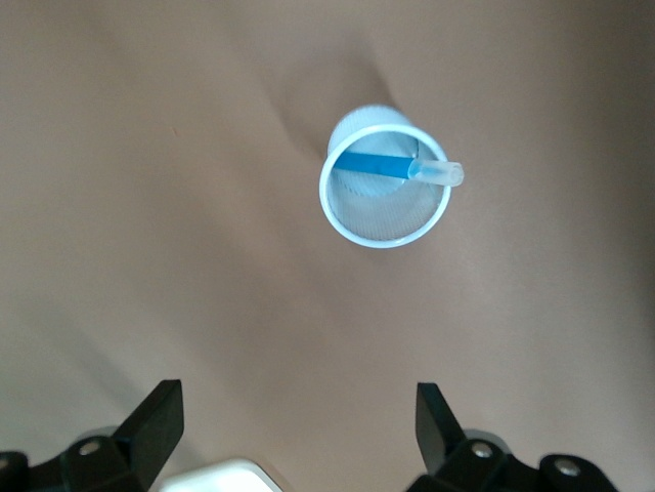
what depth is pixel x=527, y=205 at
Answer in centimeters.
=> 37.7
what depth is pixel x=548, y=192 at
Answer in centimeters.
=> 37.0
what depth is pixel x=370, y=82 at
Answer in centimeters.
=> 32.4
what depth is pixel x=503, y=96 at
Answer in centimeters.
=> 32.9
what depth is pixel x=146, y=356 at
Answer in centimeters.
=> 47.4
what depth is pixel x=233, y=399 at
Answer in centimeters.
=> 50.9
